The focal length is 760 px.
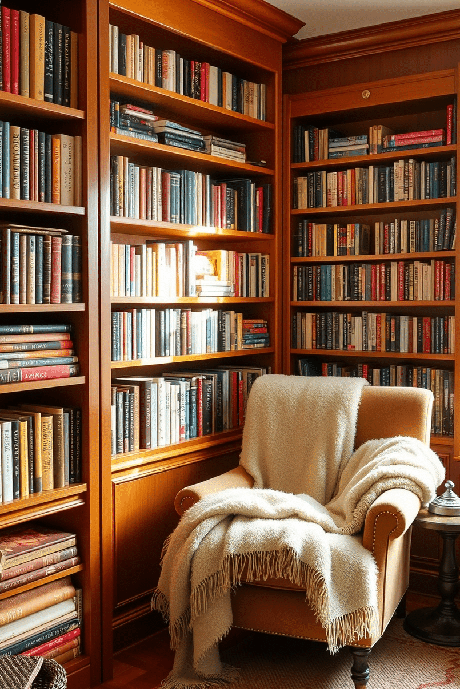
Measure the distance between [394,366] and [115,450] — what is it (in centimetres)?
149

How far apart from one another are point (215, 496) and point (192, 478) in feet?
1.84

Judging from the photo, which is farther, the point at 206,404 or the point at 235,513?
the point at 206,404

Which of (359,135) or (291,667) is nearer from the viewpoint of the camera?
(291,667)

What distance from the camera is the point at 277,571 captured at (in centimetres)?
258

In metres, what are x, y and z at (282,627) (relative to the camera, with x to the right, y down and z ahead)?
(0.18, 0.98, 2.64)

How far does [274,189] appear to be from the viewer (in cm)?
385

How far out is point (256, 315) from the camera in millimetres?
3964

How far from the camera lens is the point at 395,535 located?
2628mm

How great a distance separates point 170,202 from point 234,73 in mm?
1007

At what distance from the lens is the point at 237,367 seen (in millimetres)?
3825

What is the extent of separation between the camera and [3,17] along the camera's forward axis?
246cm

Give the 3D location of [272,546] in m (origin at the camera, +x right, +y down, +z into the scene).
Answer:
(0.14, 0.69, 2.59)

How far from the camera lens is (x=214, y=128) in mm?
3816

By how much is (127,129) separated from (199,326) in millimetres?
923

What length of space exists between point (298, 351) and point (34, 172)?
1.83m

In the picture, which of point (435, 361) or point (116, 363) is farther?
point (435, 361)

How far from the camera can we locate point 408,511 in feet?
8.74

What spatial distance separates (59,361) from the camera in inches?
106

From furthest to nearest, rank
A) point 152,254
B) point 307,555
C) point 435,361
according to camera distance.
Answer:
1. point 435,361
2. point 152,254
3. point 307,555

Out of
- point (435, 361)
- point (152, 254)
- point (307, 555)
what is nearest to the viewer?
point (307, 555)

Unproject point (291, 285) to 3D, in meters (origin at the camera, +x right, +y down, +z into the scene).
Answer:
(0.33, -0.31, 4.02)

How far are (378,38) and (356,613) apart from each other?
265 centimetres
